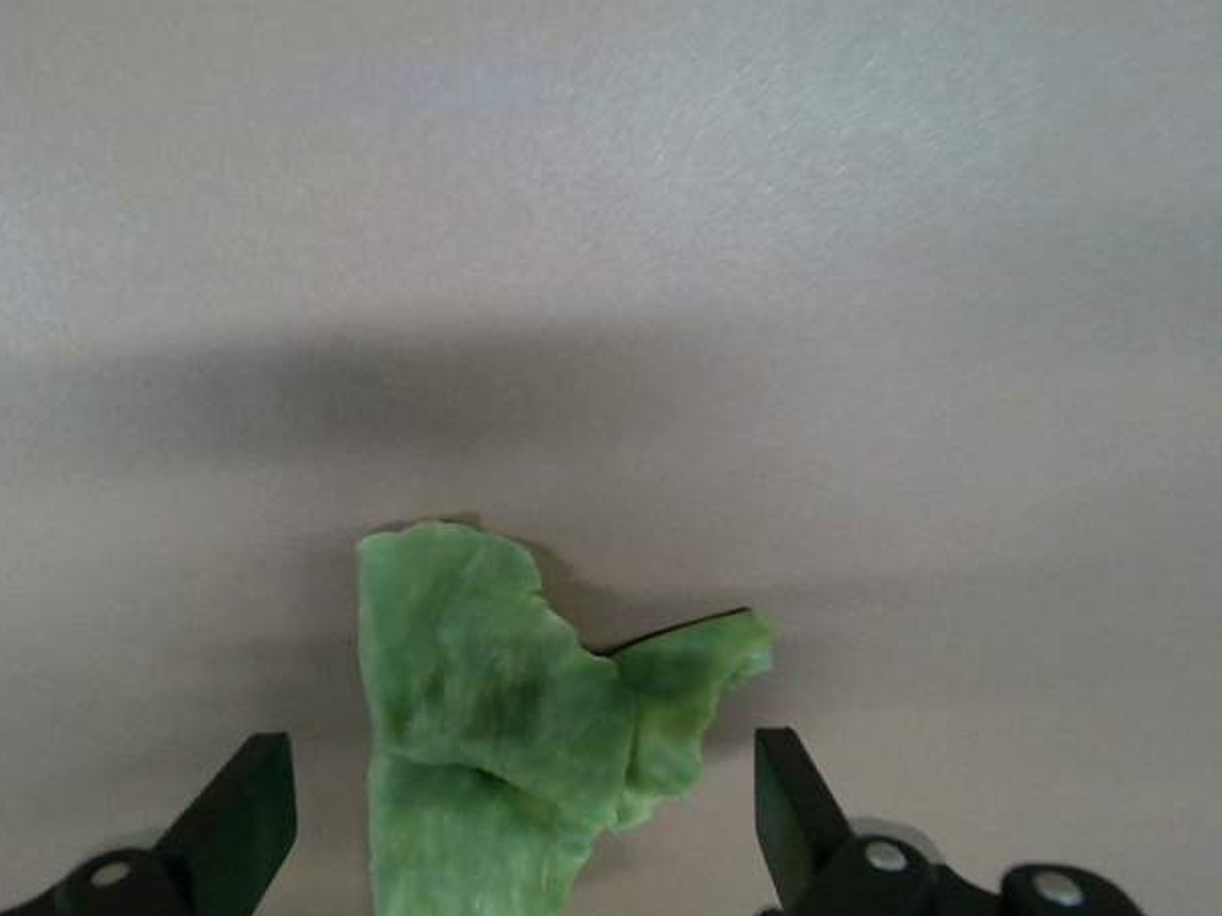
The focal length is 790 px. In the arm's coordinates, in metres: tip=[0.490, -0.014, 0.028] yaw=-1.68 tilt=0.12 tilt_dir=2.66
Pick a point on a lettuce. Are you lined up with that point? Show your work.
Lettuce: at (513, 748)
Where the gripper would land: (538, 672)
Offset right in the image ≈ -0.006 m
Offset up in the image ≈ -0.019 m
Image right, in the arm's axes = (cos(yaw), sin(yaw)) = (cos(-1.68), sin(-1.68)) = (-0.109, -0.994)
Image up, in the arm's axes = (-sin(yaw), cos(yaw)) = (0.994, -0.109)
Move = offset right * image right + offset up * image up = -0.006 * (-0.109, -0.994) + (-0.019) * (0.994, -0.109) = (-0.018, 0.008) m
Target = tip + move = (0.490, -0.014) + (-0.018, 0.008) = (0.472, -0.006) m
Distance to move = sqrt((-0.018)^2 + 0.008^2) = 0.01970 m
Lined up (within 0.02 m)? 0.01970 < 0.02, so yes
